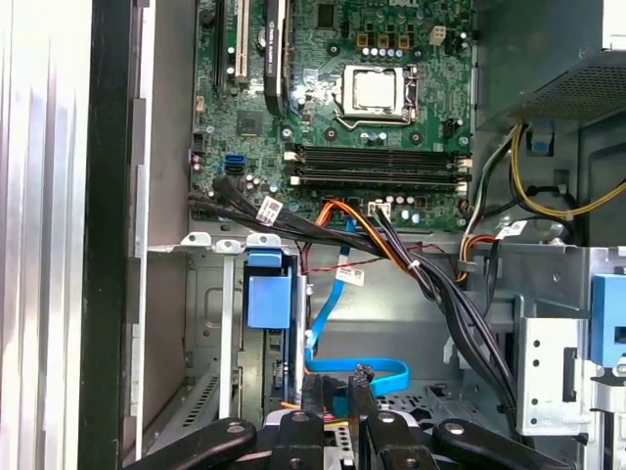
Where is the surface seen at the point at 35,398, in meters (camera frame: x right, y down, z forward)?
(-0.252, 0.144, 0.350)

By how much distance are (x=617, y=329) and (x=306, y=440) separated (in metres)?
0.177

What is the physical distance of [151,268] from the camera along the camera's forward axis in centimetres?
26.0

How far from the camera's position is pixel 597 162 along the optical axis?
13.18 inches

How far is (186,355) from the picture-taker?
341 mm

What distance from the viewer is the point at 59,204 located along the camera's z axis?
34.9cm

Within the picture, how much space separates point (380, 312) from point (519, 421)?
0.168 meters

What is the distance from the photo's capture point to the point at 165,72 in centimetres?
27.4

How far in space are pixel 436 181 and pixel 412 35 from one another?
13.1cm

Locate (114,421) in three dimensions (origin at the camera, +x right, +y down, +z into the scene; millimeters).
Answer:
(-91, 84, 177)

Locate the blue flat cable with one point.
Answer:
(391,365)

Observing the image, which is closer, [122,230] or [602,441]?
[122,230]

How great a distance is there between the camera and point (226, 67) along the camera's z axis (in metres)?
0.331

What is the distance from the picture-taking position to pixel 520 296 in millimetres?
259

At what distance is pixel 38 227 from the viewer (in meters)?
0.348

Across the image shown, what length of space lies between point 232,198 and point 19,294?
0.233 meters

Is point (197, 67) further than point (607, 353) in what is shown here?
Yes

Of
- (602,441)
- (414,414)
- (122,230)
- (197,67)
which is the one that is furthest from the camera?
(197,67)
